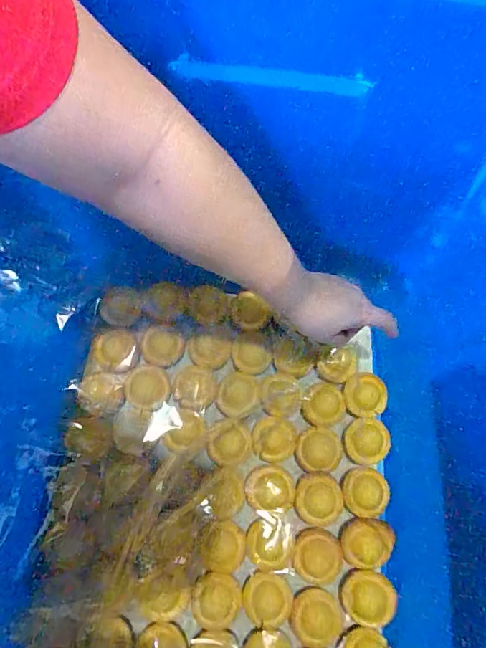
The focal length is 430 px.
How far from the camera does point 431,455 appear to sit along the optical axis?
2.067 feet

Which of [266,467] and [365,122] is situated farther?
[266,467]

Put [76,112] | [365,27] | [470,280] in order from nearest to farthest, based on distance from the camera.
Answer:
[76,112] < [365,27] < [470,280]

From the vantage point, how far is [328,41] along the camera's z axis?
30.4 cm

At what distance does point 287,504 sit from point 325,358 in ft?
0.679

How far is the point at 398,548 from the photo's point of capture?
634 millimetres

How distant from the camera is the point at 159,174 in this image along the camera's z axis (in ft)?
1.020

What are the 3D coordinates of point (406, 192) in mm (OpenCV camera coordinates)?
(168, -135, 437)

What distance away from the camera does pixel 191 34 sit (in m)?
0.310

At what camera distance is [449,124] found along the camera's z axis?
14.11 inches

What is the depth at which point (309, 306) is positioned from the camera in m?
0.474

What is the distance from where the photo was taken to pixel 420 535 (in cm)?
62.7

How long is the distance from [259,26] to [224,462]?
1.636ft

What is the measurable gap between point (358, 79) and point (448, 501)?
0.562 metres

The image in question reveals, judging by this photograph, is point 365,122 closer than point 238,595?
Yes

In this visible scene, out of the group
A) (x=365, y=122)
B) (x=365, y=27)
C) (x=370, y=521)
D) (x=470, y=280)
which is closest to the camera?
(x=365, y=27)

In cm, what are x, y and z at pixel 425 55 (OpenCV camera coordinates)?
(13.3, -19.6, 31.1)

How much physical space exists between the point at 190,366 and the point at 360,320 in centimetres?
26.2

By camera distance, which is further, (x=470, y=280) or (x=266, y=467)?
(x=266, y=467)

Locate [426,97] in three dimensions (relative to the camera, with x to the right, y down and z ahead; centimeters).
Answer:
(14.6, -18.1, 34.0)

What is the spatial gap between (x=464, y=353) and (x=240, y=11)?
47.0 centimetres

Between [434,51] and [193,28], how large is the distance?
17.5 cm

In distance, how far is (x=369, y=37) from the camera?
0.987 ft
